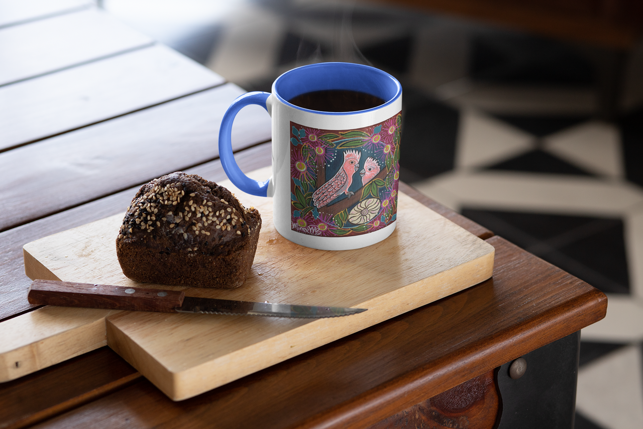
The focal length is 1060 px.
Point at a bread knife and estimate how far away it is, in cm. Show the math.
Location: (167, 301)
Edges: (30, 290), (362, 311)
Size in pixels = √((362 − 30)² + (311 − 290)²) = 333 px
Actual size ≈ 19.1 cm
Depth = focal length × actual size / size in pixels = 1060 × 19.1 / 333 = 60.8 cm
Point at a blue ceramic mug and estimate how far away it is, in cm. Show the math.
Location: (328, 154)
Edges: (321, 64), (334, 249)
Size in pixels = √((334 − 321)² + (249 − 64)²) = 185 px
Actual size ≈ 11.5 cm
Depth = focal length × actual size / size in pixels = 1060 × 11.5 / 185 = 65.9 cm
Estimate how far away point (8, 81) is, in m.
0.928
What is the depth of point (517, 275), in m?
0.678
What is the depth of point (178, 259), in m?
0.623
